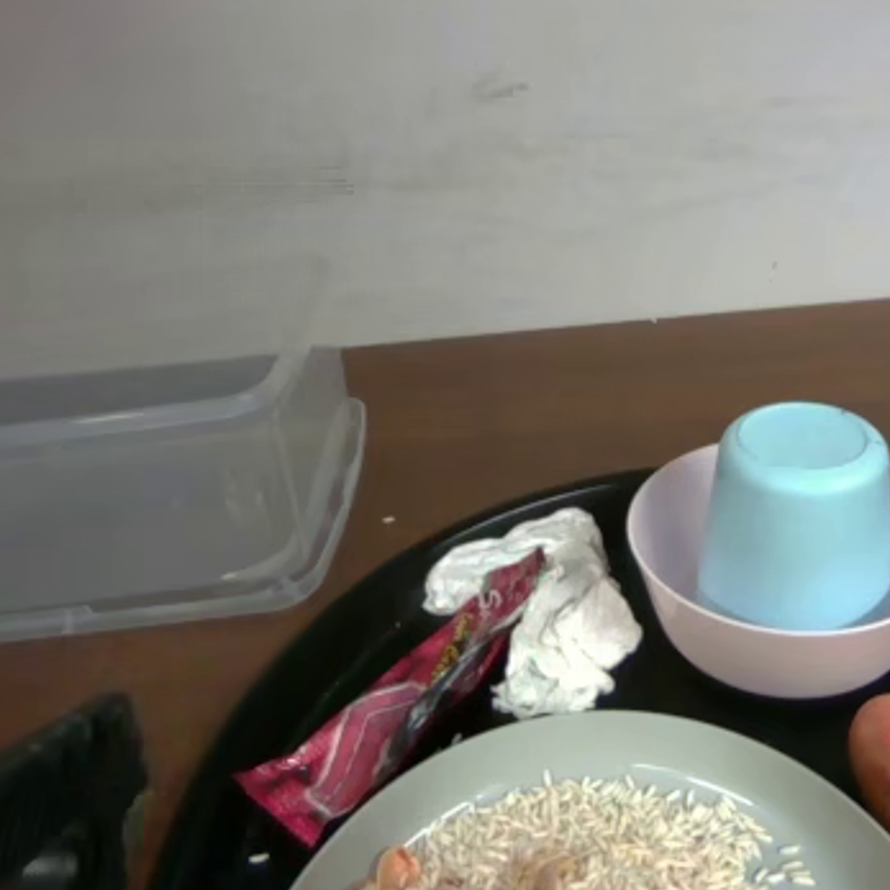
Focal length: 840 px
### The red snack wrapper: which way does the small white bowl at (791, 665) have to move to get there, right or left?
Left.

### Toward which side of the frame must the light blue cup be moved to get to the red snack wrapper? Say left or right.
Left.

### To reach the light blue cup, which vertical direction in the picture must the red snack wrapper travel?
Up.

